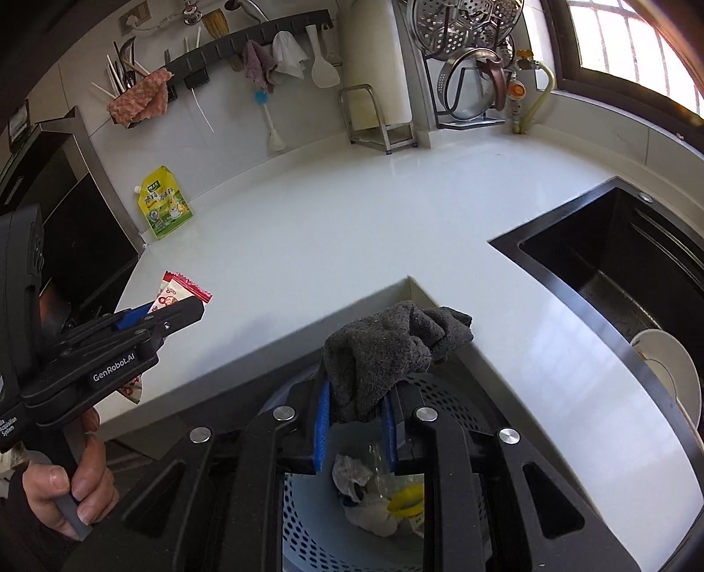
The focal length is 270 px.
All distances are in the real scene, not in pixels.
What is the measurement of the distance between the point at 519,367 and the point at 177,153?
80.9cm

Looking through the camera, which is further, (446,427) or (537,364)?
(537,364)

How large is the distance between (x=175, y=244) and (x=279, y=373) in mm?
458

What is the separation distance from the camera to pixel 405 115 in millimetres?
412

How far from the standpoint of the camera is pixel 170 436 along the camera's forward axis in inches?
10.32

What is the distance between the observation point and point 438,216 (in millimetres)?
307

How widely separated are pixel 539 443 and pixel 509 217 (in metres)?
0.252

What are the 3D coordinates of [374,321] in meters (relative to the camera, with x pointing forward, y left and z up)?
(0.115, -0.009, -0.009)

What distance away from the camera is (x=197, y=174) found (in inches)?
22.93

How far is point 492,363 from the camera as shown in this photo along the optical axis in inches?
6.60

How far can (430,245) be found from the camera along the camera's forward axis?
0.273 m

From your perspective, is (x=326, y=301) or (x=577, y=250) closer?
(x=326, y=301)

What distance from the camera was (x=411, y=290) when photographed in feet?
0.845

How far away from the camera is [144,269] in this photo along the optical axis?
477 millimetres

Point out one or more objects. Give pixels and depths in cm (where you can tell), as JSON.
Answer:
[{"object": "crumpled dark grey cloth", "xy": [387, 348], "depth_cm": 10.2}, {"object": "grey perforated trash bin", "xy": [308, 541]}, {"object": "black sink", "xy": [616, 273]}, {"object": "white bowl", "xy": [669, 374]}, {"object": "wrapper", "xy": [176, 291], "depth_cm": 17.1}]

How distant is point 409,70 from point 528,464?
0.626m

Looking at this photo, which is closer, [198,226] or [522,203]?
[522,203]

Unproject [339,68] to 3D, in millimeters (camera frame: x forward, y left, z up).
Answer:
(505, 36, 596)
